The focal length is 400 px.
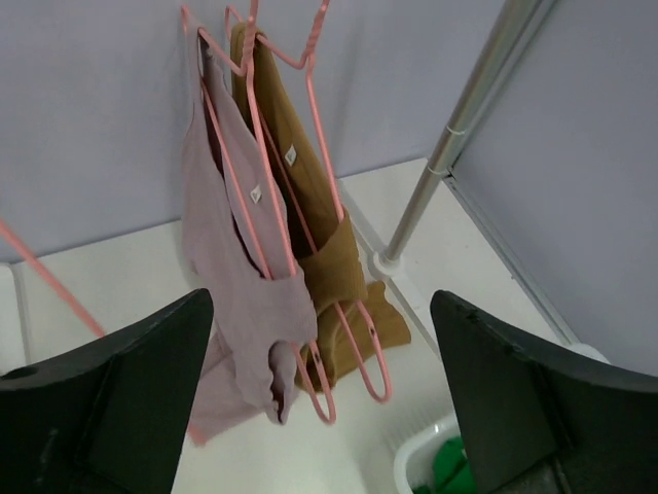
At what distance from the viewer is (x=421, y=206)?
0.518m

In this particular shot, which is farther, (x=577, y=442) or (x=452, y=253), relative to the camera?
(x=452, y=253)

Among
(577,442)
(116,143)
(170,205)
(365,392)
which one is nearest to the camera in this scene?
(577,442)

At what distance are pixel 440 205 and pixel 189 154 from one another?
0.507 metres

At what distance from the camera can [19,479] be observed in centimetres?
6.1

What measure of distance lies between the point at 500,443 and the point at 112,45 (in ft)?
1.531

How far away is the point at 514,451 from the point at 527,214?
0.749 metres

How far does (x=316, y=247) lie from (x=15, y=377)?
0.258m

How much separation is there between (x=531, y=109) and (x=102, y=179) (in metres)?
0.679

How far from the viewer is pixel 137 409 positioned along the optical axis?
91 millimetres

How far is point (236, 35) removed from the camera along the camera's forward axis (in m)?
0.344

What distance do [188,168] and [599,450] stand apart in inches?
18.13

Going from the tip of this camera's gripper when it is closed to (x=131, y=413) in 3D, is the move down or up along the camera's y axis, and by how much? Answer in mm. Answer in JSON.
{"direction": "down", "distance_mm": 17}

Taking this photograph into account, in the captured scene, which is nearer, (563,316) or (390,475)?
(390,475)

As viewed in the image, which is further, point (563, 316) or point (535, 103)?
point (563, 316)

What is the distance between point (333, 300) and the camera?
0.278 m

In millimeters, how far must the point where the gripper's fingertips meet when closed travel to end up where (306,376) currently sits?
230

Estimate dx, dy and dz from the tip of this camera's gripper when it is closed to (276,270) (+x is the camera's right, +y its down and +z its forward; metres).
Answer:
(-0.039, -0.005, 0.149)

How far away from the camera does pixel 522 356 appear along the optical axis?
0.283 ft

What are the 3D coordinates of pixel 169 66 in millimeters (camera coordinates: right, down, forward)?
(-178, -203, 438)

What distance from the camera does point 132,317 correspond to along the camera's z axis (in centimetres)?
56.6

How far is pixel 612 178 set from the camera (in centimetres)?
59.7

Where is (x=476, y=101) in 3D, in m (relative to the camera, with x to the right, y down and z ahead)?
(0.138, -0.141, 0.377)

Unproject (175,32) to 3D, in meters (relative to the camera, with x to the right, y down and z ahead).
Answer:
(-0.161, -0.226, 0.411)

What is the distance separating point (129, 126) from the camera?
47.7 cm

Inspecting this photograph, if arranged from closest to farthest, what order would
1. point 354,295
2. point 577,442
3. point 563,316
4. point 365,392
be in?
point 577,442 → point 354,295 → point 365,392 → point 563,316

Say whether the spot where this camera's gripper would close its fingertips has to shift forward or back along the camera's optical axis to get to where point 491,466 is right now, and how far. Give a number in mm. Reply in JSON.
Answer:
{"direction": "back", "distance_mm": 49}
